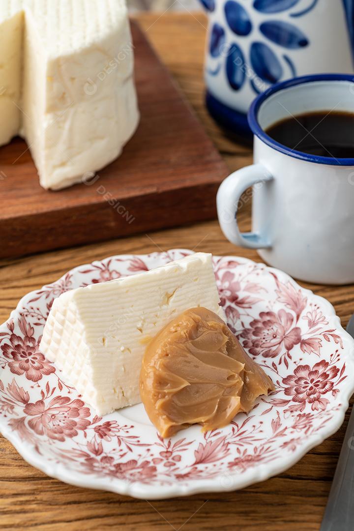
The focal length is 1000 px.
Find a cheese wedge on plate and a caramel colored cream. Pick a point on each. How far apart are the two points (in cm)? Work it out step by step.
Cheese wedge on plate: at (121, 326), depth ≈ 51.4 cm
Caramel colored cream: at (198, 374), depth ≈ 50.0 cm
Difference across the image ≈ 4.6 cm
Depth difference = 51.4 − 50.0 = 1.4 cm
Distance = √(difference across the image² + depth difference²) = √(4.6² + 1.4²) = 4.8 cm
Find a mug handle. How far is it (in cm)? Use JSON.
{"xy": [231, 205], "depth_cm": 58.1}
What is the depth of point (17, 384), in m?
0.515
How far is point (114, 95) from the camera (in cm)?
63.9
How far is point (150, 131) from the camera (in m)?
0.710
